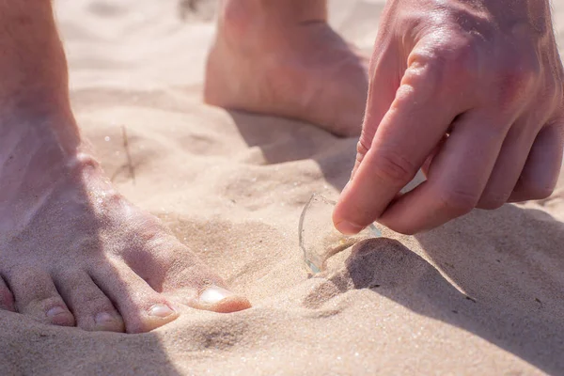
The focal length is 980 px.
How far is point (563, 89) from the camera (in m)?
0.432
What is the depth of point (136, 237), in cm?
48.6
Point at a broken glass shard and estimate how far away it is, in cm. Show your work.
Position in the image: (324, 233)
Edges: (300, 216), (346, 248)
Apparent span = √((346 - 300)² + (248 - 216)²) = 56 px
Real span ≈ 2.6 cm
Depth = focal length · real span / apparent span = 980 · 2.6 / 56 = 45.5 cm
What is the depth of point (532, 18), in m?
0.425
